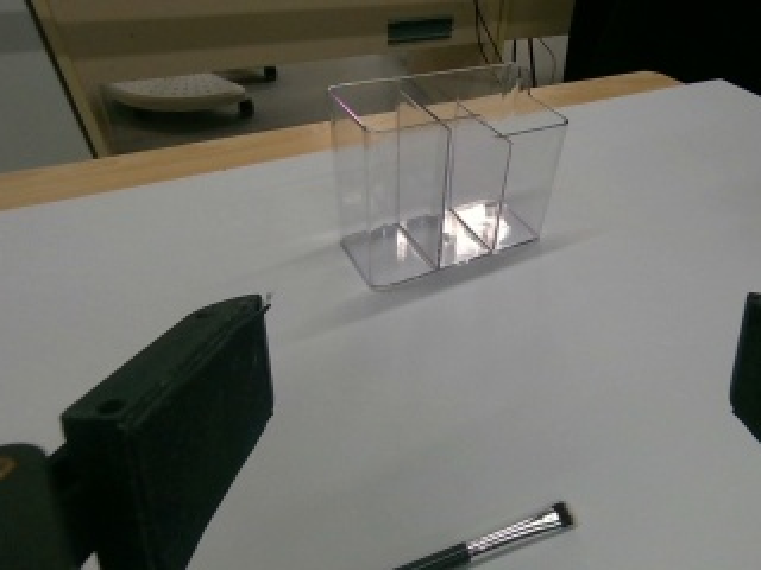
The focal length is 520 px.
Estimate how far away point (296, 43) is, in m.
1.37
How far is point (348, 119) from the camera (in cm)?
25.6
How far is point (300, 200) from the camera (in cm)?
37.1
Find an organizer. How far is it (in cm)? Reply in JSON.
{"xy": [448, 136], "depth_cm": 26.0}
